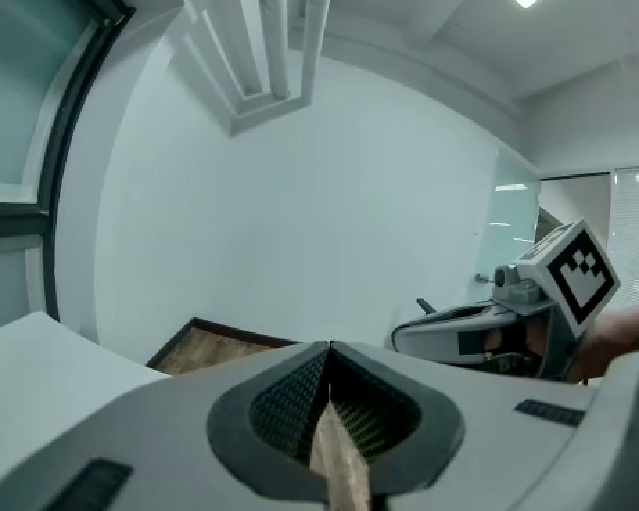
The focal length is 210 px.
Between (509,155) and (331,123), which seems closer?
(331,123)

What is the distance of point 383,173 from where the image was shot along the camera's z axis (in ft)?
4.96

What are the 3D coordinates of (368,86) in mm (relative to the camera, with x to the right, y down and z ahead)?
(395, -1381, 1373)

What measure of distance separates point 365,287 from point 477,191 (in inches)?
54.82

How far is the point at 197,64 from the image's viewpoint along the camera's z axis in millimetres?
670

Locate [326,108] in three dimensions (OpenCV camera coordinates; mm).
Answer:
(49, -1126, 1380)

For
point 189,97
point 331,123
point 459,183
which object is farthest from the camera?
point 459,183

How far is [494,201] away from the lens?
64.93 inches

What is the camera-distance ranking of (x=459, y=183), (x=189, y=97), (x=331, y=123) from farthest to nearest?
(x=459, y=183) > (x=331, y=123) > (x=189, y=97)

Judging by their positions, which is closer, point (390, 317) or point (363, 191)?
point (363, 191)

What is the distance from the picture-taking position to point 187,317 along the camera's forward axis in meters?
1.43

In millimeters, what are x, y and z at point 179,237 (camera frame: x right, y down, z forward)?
(-821, -93, 1098)

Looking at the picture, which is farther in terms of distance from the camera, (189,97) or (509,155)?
(509,155)

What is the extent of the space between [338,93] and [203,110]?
104.6 centimetres

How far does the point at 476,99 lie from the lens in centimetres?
152.2

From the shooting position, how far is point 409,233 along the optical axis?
1.62 metres

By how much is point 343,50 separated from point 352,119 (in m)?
0.75

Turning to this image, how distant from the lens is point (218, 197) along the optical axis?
1.43 meters

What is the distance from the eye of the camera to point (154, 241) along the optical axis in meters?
0.86

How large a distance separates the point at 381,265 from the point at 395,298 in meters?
0.33

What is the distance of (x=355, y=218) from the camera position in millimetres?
1554

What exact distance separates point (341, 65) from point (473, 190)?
1.61 metres

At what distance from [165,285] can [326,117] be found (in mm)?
1587
